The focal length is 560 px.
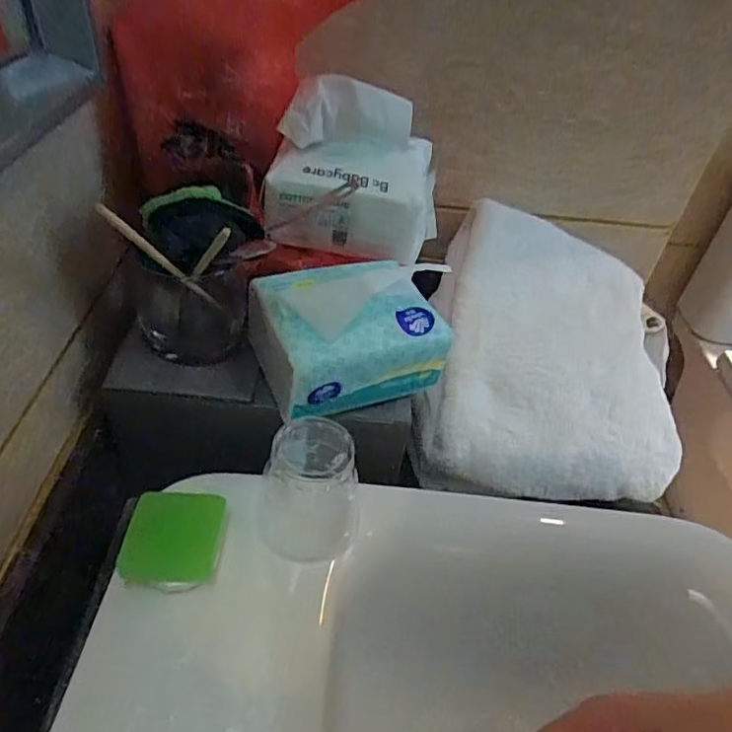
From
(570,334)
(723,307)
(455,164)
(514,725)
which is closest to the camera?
(514,725)

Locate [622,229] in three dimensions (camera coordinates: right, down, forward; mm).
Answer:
(277, -148, 601)

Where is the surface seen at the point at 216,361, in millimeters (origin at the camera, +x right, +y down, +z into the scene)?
(-112, -3, 418)

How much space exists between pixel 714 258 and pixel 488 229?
953mm

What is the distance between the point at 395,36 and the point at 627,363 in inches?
13.70

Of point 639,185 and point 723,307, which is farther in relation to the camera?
point 723,307

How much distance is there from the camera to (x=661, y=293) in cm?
129.2

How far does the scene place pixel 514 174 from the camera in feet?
1.861

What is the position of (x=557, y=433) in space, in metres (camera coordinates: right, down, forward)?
(0.162, 0.057, 0.469)

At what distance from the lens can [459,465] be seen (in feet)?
1.498

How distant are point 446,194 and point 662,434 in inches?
12.27

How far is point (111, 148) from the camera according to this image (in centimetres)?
41.5

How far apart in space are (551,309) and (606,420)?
0.375ft

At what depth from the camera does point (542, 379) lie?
1.564ft

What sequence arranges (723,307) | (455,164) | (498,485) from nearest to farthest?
(498,485) < (455,164) < (723,307)

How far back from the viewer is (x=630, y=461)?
48.5 centimetres

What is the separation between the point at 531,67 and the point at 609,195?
16.0cm

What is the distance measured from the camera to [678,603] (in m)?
0.398

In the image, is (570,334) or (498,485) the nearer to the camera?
(498,485)

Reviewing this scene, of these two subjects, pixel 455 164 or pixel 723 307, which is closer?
pixel 455 164

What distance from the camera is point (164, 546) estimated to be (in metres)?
0.329

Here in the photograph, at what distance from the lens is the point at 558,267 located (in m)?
0.551

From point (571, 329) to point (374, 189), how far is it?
236 millimetres
